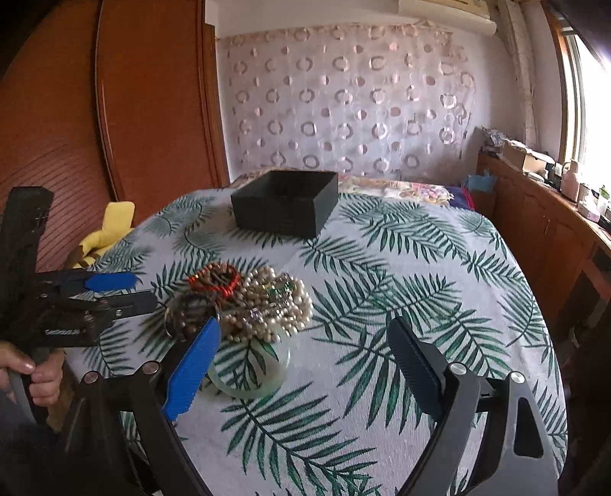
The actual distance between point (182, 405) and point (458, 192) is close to 155.3 centimetres.
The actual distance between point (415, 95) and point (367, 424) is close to 216.9 centimetres.
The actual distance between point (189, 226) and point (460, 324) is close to 41.7 centimetres.
